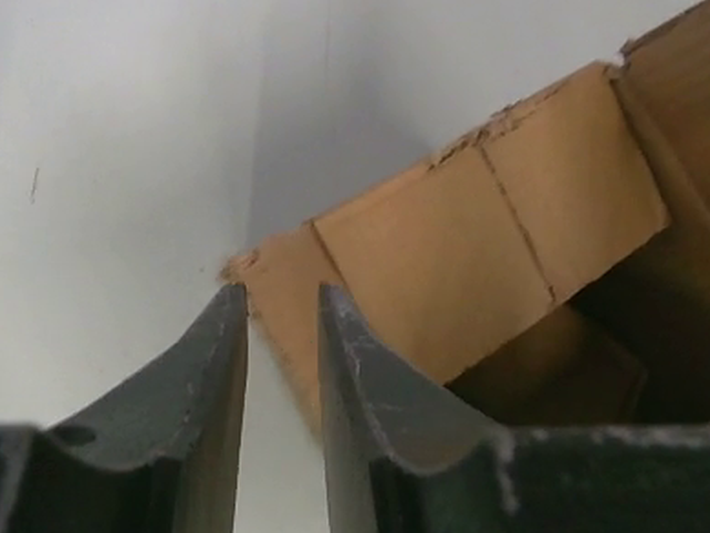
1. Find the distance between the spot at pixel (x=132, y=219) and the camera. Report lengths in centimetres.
Maybe 44.4 cm.
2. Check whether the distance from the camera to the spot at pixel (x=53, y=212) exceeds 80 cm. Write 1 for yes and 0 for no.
0
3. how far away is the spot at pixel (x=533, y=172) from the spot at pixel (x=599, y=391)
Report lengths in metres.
roughly 0.173 m
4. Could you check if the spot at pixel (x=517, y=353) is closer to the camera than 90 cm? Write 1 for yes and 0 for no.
1
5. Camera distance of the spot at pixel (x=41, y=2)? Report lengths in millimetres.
It's 444 mm away.
